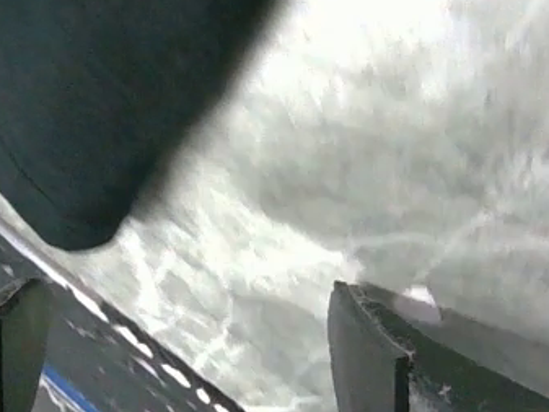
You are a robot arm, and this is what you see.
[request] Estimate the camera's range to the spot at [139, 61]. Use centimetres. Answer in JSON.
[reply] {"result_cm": 14.4}
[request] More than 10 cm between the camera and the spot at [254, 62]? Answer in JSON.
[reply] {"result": true}
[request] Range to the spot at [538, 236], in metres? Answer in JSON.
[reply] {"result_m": 0.121}
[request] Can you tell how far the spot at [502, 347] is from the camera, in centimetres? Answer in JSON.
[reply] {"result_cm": 13.6}
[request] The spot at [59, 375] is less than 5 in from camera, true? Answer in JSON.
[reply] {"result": false}
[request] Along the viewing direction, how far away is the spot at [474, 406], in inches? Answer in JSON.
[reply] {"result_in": 3.2}
